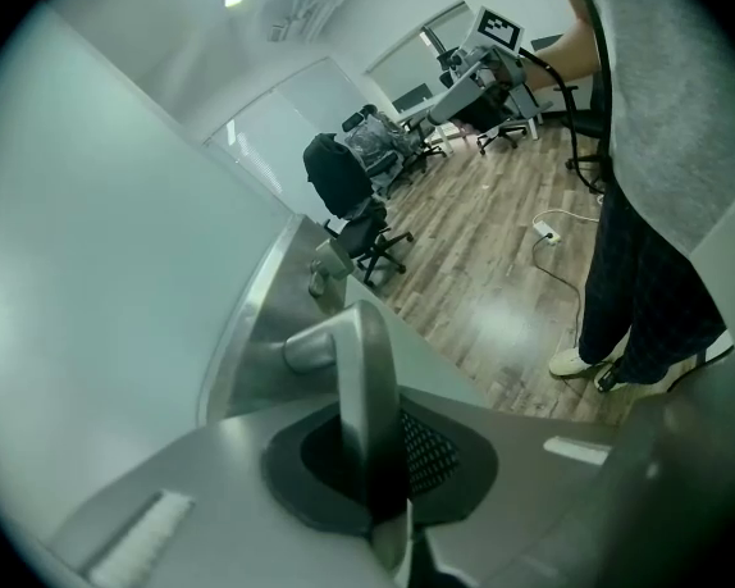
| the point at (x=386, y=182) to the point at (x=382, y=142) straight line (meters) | 0.54 |
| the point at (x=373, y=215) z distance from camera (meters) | 1.32 |
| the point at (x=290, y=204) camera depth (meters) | 2.37 |
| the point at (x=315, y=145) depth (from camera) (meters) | 1.17 |
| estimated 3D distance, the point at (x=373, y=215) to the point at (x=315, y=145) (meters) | 0.69 |
